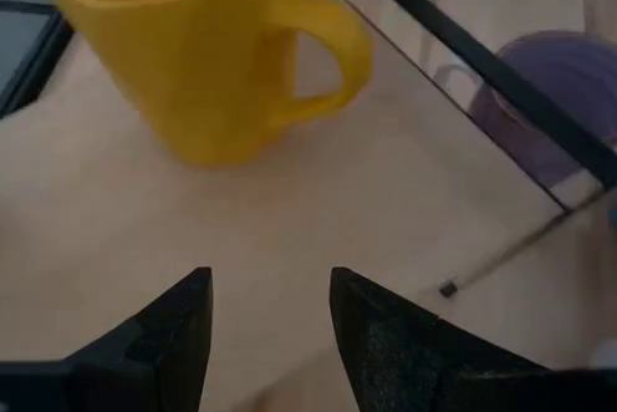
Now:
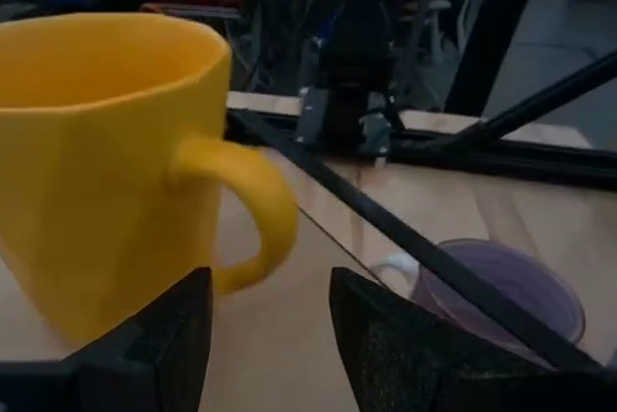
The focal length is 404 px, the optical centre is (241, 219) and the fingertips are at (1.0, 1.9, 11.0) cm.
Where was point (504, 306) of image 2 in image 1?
[558, 123]
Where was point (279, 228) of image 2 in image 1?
[357, 71]
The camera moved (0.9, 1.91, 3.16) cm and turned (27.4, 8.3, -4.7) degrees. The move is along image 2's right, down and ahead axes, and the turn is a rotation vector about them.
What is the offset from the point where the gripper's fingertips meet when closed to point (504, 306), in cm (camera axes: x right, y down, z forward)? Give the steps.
Match in image 1: (558, 123)
Lens distortion: small, but there's too little parallax to triangulate reliably
Depth by eye ≈ 12.6 cm
Right of the camera = (x - centre x) × depth / focal length = (504 - 241) × 12.6 / 404 = 8.2 cm
Down from the camera = (y - centre y) × depth / focal length = (306 - 219) × 12.6 / 404 = 2.7 cm
From the fingertips = (right, down, depth) - fingertips = (8.2, 2.7, 12.6) - (1.0, 1.9, 11.0) = (7.2, 0.8, 1.6) cm
Would closing now pinch that exact spot? no
